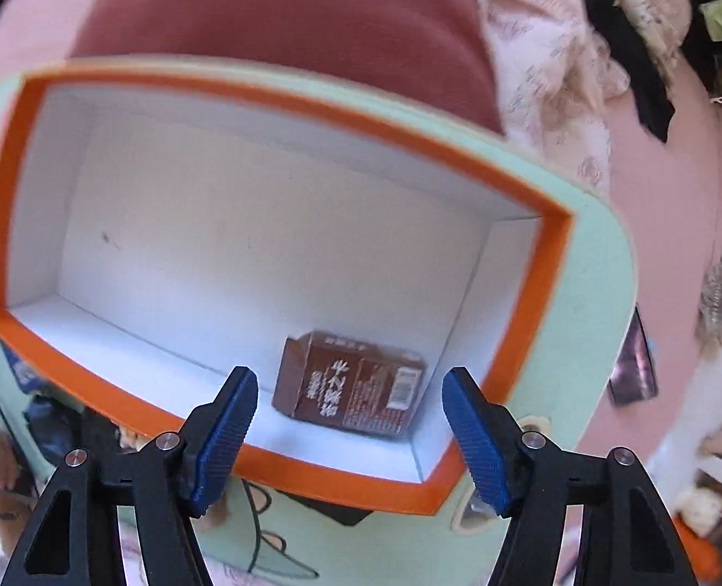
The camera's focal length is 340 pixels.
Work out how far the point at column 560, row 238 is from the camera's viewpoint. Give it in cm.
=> I'd estimate 10.1 cm.
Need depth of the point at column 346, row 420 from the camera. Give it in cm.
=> Somewhere near 15.7 cm.
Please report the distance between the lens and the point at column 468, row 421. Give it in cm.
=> Depth: 9.3 cm.
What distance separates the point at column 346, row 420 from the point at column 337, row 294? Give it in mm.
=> Around 62 mm.
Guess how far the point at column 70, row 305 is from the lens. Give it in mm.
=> Close to 156 mm.
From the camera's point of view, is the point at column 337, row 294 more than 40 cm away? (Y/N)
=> N.
